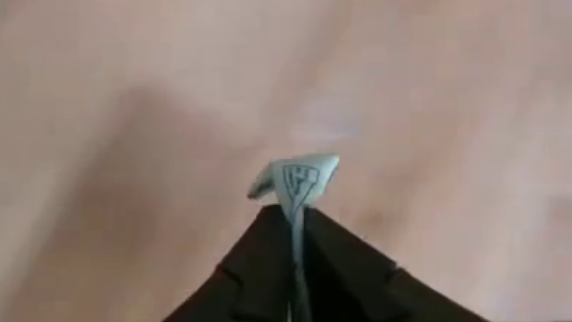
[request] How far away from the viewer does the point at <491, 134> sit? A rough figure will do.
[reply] The range from the camera to the point at <491, 134> is 17 centimetres.
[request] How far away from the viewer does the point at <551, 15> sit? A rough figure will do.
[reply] The range from the camera to the point at <551, 15> is 19 centimetres.
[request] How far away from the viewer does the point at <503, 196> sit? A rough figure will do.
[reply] The range from the camera to the point at <503, 196> is 17 centimetres.
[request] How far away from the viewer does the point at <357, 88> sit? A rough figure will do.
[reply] The range from the camera to the point at <357, 88> is 16 centimetres.
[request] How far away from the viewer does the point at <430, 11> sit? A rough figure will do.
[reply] The range from the camera to the point at <430, 11> is 17 centimetres.
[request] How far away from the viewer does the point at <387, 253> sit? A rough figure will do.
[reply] The range from the camera to the point at <387, 253> is 15 centimetres.
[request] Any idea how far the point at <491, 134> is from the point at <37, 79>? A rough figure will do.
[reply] A string stretched from the point at <491, 134> to the point at <37, 79> would measure 15 centimetres.
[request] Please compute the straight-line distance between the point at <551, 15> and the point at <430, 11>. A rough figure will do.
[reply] The straight-line distance between the point at <551, 15> and the point at <430, 11> is 5 centimetres.
